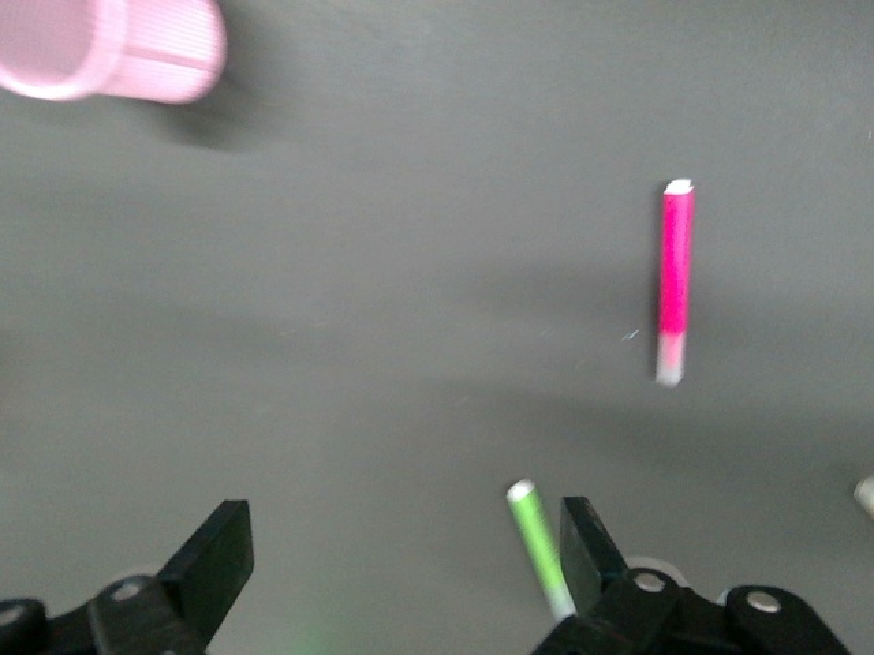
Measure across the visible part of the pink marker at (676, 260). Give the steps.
Physical size ≈ 14.0 cm
Edge pixels: (671, 385), (680, 179)
Apparent size = √((680 - 671)² + (385 - 179)²) = 206 px
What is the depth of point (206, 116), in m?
0.348
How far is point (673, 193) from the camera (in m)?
0.321
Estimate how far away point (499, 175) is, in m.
0.338
